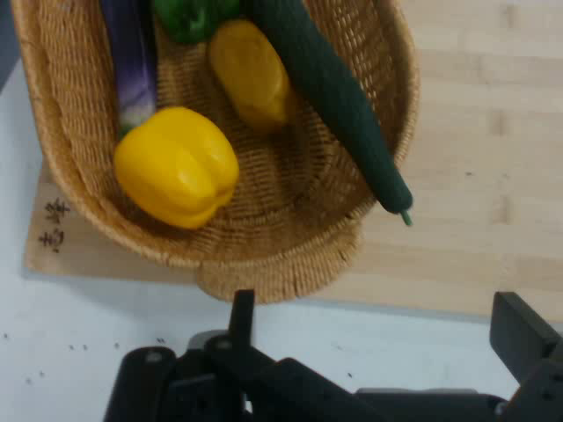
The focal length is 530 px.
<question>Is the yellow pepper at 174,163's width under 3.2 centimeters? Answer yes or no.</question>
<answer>no</answer>
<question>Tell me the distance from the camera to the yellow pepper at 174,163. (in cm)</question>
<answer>34.5 centimeters</answer>
